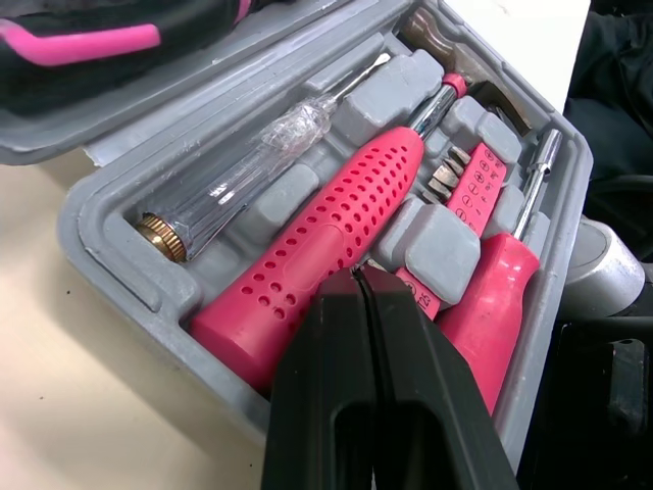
the spot at pixel <352, 312> distance to camera ... 7.3 cm
estimated depth of the spot at pixel <469, 379> ... 6.3 cm
camera range to the spot at pixel <186, 325> ... 9.1 cm
